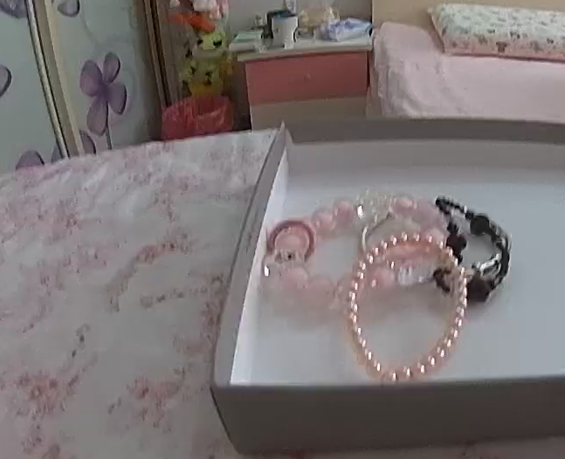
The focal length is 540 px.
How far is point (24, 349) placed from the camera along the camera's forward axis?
0.239 m

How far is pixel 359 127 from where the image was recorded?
32.0 centimetres

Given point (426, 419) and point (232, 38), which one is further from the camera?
point (232, 38)

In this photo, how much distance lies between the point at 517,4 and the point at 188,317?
6.996ft

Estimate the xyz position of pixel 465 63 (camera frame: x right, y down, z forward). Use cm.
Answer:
(52.4, -53.7, 154.8)

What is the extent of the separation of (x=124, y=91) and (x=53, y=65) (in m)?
0.528

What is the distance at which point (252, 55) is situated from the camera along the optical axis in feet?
6.145

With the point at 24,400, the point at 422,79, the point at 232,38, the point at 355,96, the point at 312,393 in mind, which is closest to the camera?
the point at 312,393

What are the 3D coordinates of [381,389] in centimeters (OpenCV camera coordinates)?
(2.7, 4.5, 14.4)

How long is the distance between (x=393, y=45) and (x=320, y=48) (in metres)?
0.248

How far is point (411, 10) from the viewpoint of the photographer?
6.473 feet

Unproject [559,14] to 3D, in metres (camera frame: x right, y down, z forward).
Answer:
(0.988, -0.907, 1.791)

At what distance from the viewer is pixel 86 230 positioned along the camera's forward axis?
0.325m

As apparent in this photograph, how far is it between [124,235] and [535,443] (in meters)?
0.247

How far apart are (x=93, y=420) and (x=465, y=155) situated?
25.1cm

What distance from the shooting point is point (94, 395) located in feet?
0.673

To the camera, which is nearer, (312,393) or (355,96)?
(312,393)

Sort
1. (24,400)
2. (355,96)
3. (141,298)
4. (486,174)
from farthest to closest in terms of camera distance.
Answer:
(355,96), (486,174), (141,298), (24,400)

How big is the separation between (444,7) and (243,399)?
6.555 ft

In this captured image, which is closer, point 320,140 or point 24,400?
point 24,400

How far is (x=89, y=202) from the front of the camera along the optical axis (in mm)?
359

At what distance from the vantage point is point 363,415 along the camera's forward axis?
15.2 centimetres

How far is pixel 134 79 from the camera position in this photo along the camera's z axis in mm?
1989
